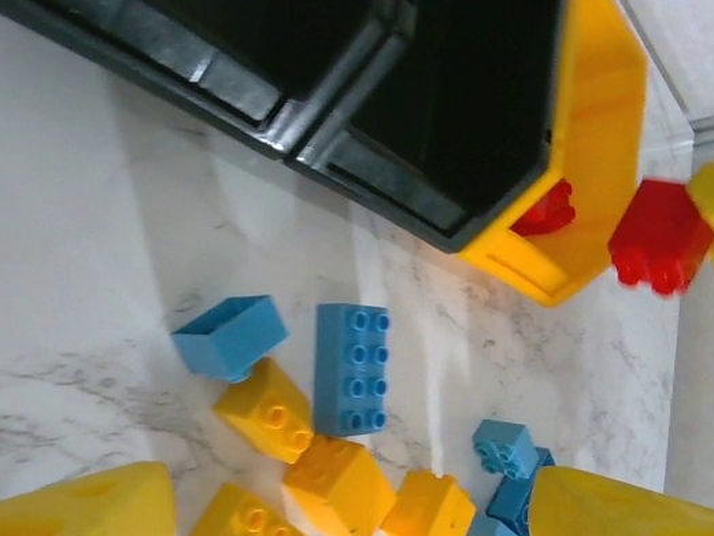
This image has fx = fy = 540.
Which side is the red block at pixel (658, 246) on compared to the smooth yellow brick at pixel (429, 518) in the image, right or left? right
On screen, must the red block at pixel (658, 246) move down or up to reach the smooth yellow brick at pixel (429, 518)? down
